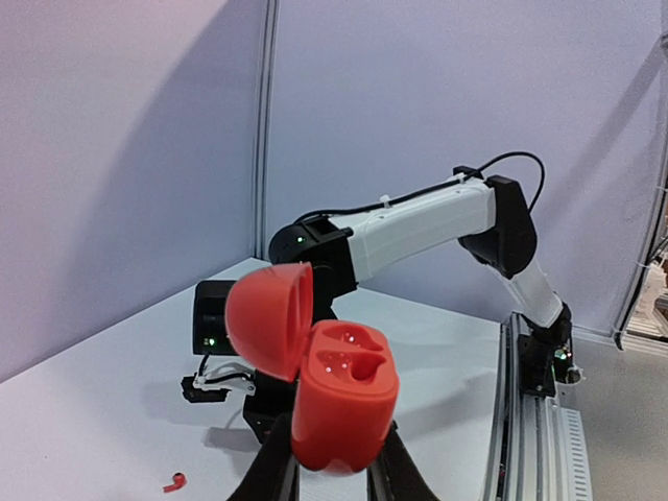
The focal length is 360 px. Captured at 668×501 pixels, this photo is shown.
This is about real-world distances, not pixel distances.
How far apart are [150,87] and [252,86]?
335 mm

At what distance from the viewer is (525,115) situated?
0.665 meters

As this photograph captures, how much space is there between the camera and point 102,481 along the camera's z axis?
300mm

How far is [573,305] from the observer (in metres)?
0.716

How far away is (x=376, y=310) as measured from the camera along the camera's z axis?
30.79 inches

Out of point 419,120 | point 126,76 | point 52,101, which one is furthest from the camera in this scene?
point 419,120

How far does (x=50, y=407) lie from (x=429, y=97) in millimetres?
946

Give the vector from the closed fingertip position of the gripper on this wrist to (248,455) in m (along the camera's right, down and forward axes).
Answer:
(-0.105, 0.216, 0.298)

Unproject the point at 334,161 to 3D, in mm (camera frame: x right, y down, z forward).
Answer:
(8, -214, 898)

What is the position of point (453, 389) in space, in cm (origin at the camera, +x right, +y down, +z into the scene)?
(20.4, 24.2, 53.6)

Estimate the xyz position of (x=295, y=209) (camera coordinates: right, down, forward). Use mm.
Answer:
(-99, -98, 988)

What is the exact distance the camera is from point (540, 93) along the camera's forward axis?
636mm

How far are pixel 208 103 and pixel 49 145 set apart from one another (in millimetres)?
395

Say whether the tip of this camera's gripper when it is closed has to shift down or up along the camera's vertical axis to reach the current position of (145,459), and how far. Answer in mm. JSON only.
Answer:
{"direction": "down", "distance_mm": 218}

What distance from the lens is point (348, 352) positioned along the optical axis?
2.93 inches

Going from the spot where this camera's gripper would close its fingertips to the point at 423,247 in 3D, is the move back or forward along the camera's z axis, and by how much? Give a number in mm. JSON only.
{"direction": "forward", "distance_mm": 259}

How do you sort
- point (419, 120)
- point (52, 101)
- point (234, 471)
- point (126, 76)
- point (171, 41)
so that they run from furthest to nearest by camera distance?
point (419, 120) > point (171, 41) > point (126, 76) > point (52, 101) > point (234, 471)

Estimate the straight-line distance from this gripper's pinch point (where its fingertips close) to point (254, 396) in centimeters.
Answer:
29.7

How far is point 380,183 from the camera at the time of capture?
2.823ft

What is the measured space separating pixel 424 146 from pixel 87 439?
0.854 meters

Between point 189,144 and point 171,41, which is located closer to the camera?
point 171,41

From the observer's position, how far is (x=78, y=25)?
40.6cm

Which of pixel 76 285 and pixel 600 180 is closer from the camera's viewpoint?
pixel 76 285

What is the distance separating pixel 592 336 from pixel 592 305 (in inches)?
3.12

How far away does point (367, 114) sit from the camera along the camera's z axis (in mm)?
825

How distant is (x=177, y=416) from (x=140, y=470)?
106mm

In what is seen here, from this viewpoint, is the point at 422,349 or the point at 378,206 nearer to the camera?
the point at 378,206
